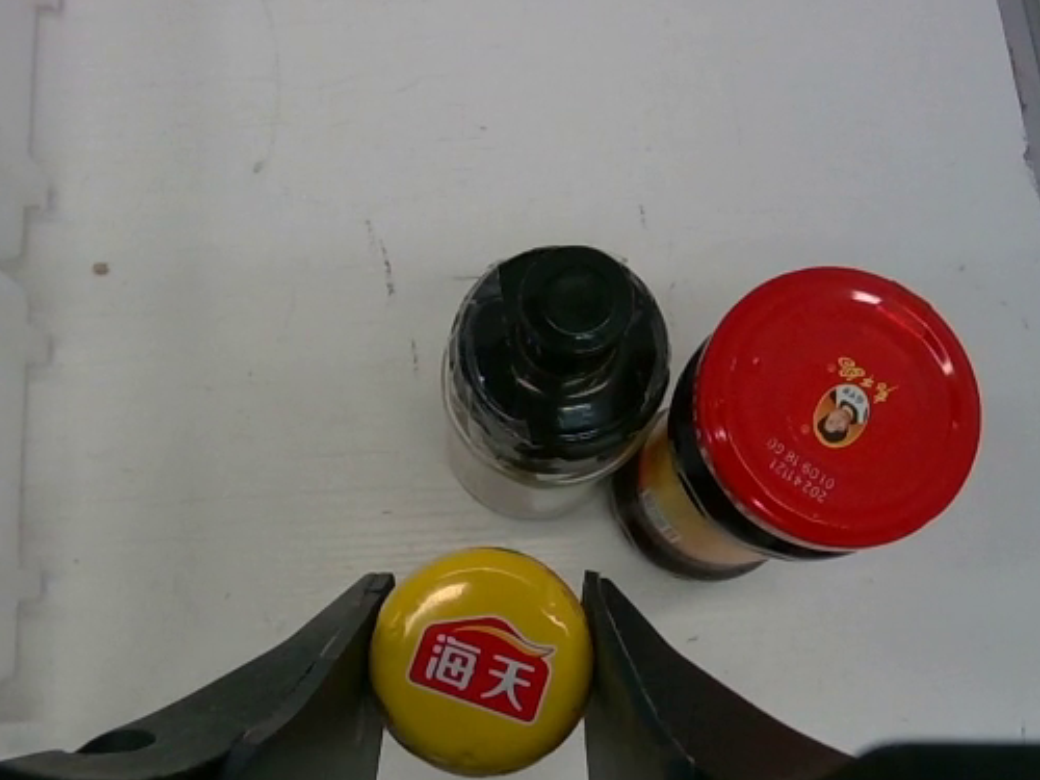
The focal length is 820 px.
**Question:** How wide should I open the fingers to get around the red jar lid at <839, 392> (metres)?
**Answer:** 0.065

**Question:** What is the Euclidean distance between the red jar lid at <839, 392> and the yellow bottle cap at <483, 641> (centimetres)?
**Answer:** 11.2

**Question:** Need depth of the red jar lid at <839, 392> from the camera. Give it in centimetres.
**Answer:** 18.3

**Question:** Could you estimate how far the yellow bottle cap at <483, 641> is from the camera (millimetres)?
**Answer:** 116

